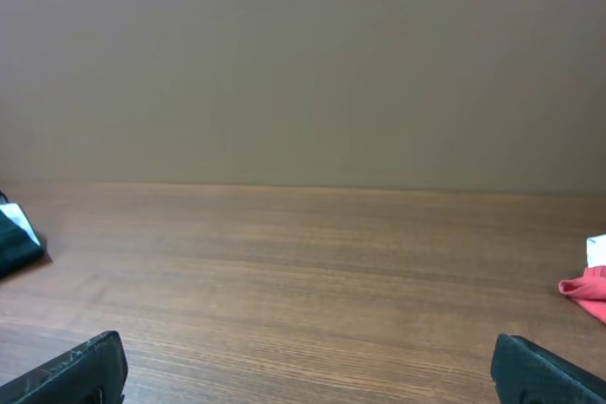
Tell me the sideways distance I'd have to cover to line up with the pink-red cloth seen at (593, 290). Answer in cm.
It's 25.5 centimetres right.

Tool tip moves 12 centimetres along its heading. Still short of the pink-red cloth seen at (593, 290) afterwards? (yes/no)
yes

